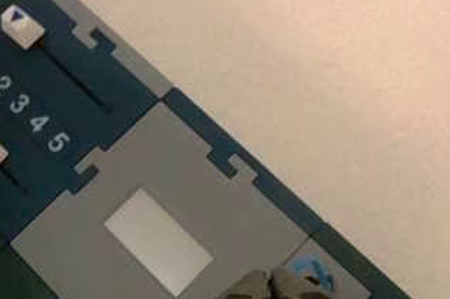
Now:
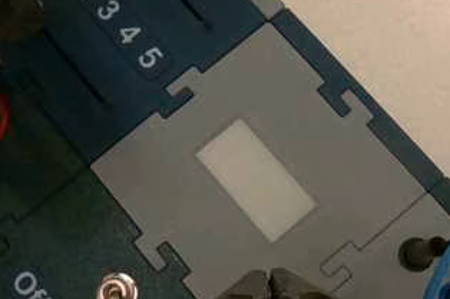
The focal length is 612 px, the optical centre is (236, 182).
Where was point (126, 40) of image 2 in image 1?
[37, 129]
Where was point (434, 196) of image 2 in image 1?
[316, 240]
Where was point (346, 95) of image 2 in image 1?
[232, 158]
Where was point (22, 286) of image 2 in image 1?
out of view
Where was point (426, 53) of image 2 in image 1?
[323, 110]
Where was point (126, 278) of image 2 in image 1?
out of view
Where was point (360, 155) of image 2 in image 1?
[248, 210]
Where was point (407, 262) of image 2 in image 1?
out of view
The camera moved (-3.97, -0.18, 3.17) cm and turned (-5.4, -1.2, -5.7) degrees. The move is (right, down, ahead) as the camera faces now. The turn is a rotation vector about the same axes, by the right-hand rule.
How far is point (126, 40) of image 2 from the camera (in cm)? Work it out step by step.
Match in image 1: (37, 129)
Lens distortion: small
Corrected for the turn = (37, 129) rotated by (5.4, 1.2, 5.7) degrees = (58, 52)
Disparity in x = 58 - 126 = -68 px
Pixels from centre = 58 - 236 = -178 px
Depth = (focal length * move right - pixels from centre * move ahead) / disparity = (612 * (-3.97) - (-178) * 3.17) / (-68) = (-2429.64 - (-564.26)) / (-68) = -1865.38 / (-68) = 27.4 cm
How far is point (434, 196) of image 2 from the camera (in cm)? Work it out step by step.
Match in image 1: (316, 240)
Lens distortion: small
Corrected for the turn = (316, 240) rotated by (5.4, 1.2, 5.7) degrees = (325, 191)
Disparity in x = 325 - 434 = -109 px
Pixels from centre = 325 - 236 = 89 px
Depth = (focal length * move right - pixels from centre * move ahead) / disparity = (612 * (-3.97) - 89 * 3.17) / (-109) = (-2429.64 - 282.13) / (-109) = -2711.77 / (-109) = 24.9 cm
